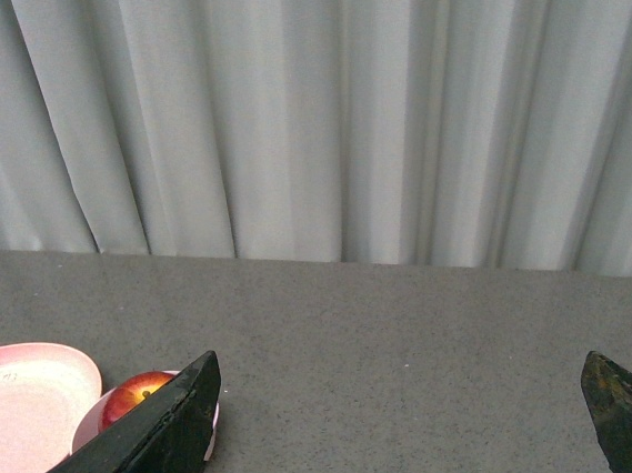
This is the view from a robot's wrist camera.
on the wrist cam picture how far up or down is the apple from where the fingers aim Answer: Down by 216 mm
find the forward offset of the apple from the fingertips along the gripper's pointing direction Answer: Around 203 mm
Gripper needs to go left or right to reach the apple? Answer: Left
